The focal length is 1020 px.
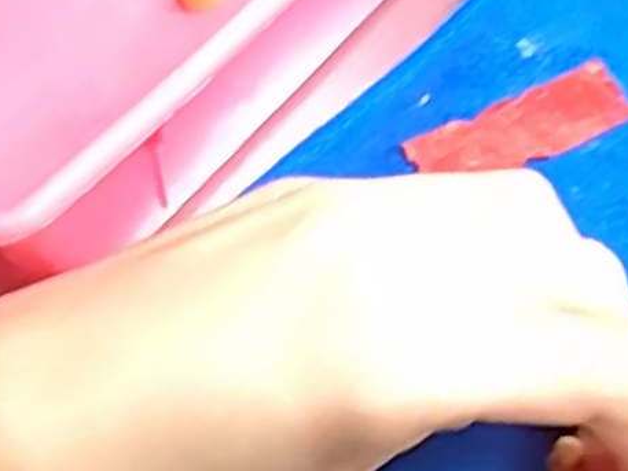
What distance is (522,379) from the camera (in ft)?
0.536

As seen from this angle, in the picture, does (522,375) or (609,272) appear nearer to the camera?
(522,375)

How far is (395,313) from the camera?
16.0 cm

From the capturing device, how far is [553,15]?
0.270m

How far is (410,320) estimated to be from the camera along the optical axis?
16.0 cm

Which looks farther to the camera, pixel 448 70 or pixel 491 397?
pixel 448 70

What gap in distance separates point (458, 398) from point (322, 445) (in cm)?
2.2

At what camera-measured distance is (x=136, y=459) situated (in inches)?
6.11

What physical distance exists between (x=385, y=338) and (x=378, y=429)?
0.54 inches

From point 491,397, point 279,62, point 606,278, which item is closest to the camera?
point 491,397

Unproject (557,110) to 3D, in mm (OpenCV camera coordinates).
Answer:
(62, -32, 256)

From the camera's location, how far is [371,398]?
15.1 cm

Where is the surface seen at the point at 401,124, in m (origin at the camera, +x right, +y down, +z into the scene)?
(0.022, -0.028, 0.257)

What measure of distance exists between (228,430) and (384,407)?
0.93 inches

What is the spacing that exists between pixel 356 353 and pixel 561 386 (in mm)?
38

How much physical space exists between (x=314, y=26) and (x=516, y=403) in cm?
12.9

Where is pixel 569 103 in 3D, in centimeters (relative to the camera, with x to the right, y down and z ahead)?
(6.5, -3.4, 25.7)

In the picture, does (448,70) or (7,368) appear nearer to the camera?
(7,368)

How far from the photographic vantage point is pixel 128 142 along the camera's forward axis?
186 mm

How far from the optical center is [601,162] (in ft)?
0.827

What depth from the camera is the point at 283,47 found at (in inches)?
10.09

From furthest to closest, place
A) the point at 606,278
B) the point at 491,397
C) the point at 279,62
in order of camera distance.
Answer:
the point at 279,62, the point at 606,278, the point at 491,397
